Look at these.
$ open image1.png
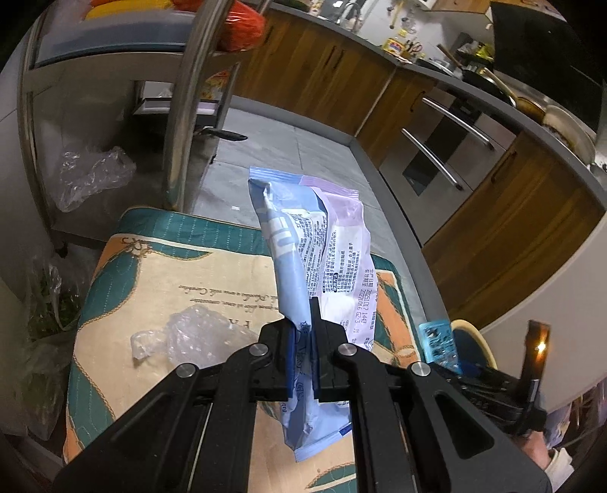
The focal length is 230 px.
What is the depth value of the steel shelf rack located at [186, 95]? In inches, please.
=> approx. 8 in
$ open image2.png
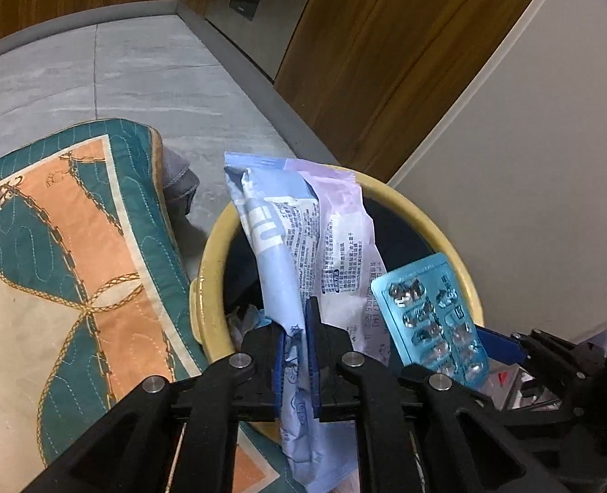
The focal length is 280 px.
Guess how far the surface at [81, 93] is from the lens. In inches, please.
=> approx. 20 in
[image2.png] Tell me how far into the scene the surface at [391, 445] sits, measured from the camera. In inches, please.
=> approx. 2 in
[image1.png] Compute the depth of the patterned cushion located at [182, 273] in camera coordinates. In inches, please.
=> approx. 11 in
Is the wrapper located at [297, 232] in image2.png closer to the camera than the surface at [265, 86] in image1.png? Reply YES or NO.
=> YES
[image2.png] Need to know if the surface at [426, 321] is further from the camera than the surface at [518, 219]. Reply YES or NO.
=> NO
